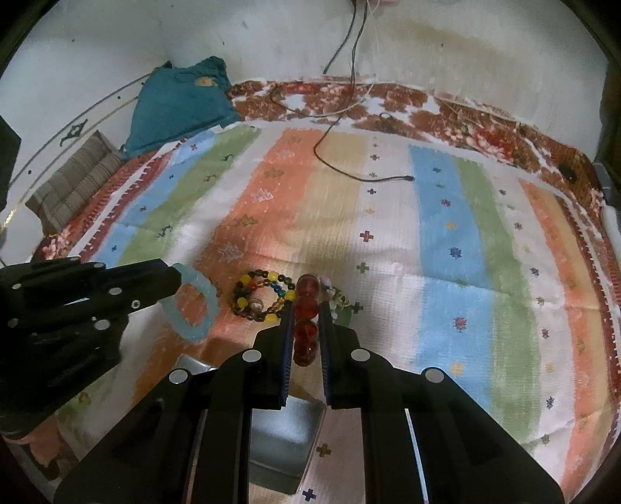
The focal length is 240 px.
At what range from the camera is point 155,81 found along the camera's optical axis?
0.65 meters

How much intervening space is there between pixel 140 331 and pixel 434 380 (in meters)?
0.34

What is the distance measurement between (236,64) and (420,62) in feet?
2.43

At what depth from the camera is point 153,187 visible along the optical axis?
46.4 cm

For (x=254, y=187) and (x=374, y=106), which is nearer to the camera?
(x=254, y=187)

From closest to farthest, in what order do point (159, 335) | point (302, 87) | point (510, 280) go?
1. point (159, 335)
2. point (510, 280)
3. point (302, 87)

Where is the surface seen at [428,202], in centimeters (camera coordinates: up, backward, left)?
(9.2, -38.3, -21.2)

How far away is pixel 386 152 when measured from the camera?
0.48 metres

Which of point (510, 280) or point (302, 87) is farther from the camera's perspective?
point (302, 87)

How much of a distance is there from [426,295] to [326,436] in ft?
0.67

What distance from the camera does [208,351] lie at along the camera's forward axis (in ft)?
0.81

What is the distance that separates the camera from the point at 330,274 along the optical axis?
0.31 m

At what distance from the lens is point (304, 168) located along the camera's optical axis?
1.480ft

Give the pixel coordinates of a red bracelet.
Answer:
[307, 321]

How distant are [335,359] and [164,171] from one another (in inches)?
24.37

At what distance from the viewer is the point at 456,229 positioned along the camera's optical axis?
34.2cm

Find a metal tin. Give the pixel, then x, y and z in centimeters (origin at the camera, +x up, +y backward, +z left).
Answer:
(287, 438), at (-18.7, -18.8, 2.3)

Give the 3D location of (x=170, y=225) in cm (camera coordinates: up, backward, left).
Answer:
(5.1, -37.4, 24.8)

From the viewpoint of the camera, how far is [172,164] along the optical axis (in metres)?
0.52
